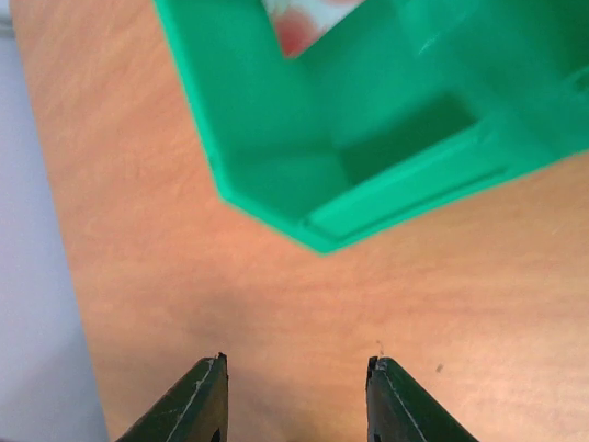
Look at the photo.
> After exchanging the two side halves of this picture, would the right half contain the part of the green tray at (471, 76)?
no
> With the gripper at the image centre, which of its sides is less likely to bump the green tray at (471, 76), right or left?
left
